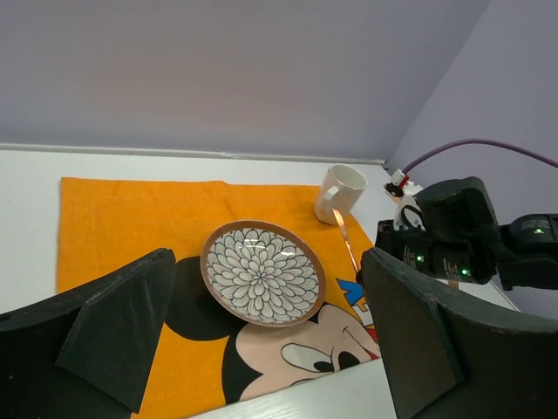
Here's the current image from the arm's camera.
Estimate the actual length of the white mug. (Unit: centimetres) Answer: roughly 12.5cm
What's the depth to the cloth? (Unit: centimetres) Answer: roughly 53.8cm
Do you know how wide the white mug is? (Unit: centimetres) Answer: roughly 7.5cm
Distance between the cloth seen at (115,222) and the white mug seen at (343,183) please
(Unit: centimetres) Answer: roughly 43.3cm
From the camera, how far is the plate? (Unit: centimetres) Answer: roughly 55.8cm
